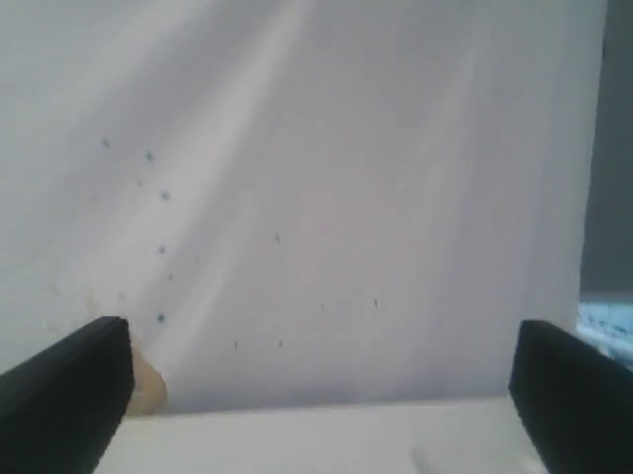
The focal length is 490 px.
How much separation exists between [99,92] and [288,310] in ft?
1.21

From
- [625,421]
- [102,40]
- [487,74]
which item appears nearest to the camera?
[625,421]

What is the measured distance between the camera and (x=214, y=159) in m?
0.63

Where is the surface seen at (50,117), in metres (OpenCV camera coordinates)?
(-0.315, -0.117, 0.587)

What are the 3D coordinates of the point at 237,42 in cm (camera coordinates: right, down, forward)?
(-9.7, -21.8, 61.7)

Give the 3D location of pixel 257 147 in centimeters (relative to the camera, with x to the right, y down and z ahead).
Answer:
(-7.5, -8.9, 63.9)

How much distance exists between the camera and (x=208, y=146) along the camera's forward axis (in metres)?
0.63

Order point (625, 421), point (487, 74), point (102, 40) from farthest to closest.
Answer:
point (487, 74), point (102, 40), point (625, 421)

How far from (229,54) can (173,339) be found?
0.38 metres

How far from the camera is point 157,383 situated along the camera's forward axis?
0.65 m

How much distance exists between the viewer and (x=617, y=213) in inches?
27.35

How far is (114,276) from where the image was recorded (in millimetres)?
627

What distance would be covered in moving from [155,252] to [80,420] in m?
0.56

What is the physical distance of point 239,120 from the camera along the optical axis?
62.7 cm

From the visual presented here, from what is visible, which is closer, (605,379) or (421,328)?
(605,379)

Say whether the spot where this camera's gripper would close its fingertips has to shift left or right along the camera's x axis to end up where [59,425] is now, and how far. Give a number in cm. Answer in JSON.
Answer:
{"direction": "left", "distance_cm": 4.8}

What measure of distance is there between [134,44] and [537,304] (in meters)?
0.68

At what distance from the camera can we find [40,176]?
1.946 ft

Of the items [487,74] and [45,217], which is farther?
[487,74]

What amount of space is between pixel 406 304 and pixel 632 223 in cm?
32.7

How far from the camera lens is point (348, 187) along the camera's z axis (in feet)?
2.20

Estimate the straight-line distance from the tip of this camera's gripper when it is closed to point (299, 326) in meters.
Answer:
0.58

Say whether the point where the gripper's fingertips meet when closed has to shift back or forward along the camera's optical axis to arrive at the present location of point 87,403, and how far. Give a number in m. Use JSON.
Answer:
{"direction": "back", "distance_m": 0.021}

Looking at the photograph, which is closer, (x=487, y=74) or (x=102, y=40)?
(x=102, y=40)

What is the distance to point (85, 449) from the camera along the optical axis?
9.9 cm

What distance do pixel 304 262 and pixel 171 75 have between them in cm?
29.6

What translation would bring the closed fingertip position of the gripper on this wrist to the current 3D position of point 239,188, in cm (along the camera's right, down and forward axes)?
(-10.1, -6.8, 52.1)
